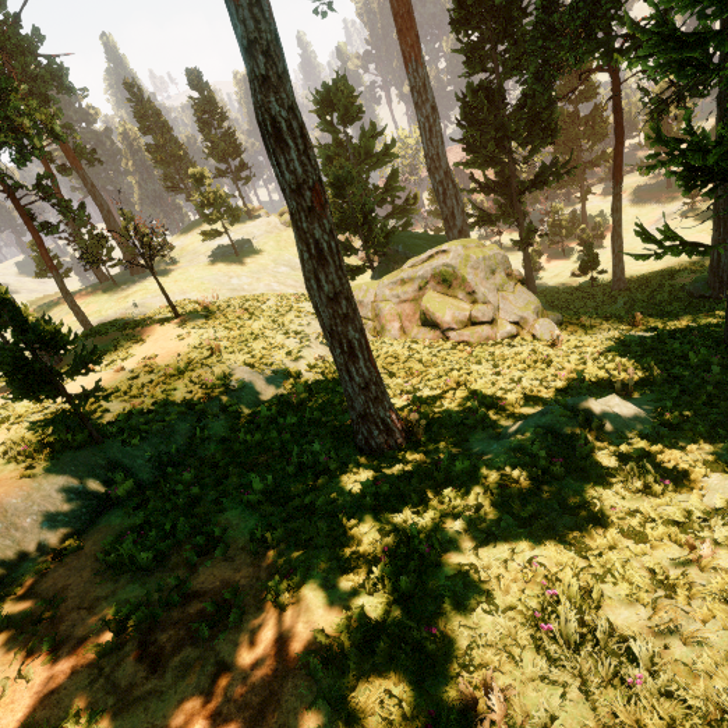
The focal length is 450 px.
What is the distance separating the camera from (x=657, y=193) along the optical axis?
60.3 m

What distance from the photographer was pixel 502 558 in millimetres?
5479

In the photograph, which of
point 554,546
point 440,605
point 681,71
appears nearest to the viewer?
point 440,605

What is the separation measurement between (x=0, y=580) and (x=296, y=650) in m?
6.27

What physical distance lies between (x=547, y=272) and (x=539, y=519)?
4591cm

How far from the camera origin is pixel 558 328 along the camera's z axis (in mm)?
18173

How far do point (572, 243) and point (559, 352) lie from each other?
4929cm

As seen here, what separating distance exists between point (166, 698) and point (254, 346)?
12065 mm

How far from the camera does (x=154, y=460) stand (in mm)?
10279

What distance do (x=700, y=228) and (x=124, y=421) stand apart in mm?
56596

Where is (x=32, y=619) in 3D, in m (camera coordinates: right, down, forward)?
(-4.87, 3.79, 6.82)

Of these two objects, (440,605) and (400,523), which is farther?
(400,523)

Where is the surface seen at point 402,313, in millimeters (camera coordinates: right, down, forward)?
(1728, -2196, 19353)

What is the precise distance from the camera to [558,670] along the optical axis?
403 cm

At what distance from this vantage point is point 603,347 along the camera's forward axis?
1422cm

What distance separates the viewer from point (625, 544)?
213 inches

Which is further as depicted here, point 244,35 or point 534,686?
point 244,35

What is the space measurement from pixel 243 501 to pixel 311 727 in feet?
14.8

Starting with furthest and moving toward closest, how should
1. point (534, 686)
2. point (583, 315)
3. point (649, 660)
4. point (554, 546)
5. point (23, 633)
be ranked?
point (583, 315) > point (23, 633) > point (554, 546) > point (534, 686) > point (649, 660)

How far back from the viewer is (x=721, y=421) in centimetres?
826

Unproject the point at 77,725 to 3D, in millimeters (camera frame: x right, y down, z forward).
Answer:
(-3106, 3952, 4985)

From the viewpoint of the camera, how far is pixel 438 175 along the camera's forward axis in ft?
88.5

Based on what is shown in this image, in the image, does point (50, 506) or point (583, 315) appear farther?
point (583, 315)
